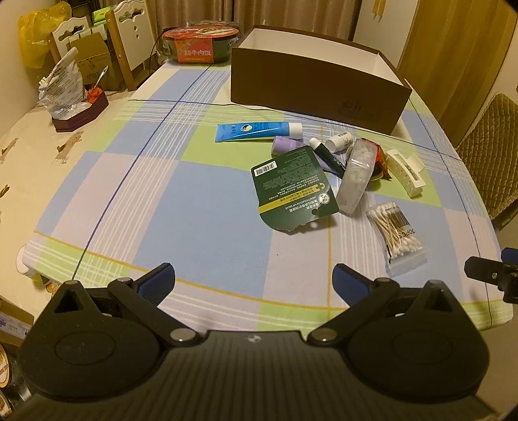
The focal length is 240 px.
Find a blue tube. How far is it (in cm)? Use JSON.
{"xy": [238, 130], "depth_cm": 37.2}
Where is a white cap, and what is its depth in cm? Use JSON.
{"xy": [295, 127], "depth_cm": 36.3}
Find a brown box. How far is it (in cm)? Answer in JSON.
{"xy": [303, 72], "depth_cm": 36.4}
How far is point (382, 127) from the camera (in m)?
0.417
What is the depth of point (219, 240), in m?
0.267
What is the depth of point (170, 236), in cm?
26.3
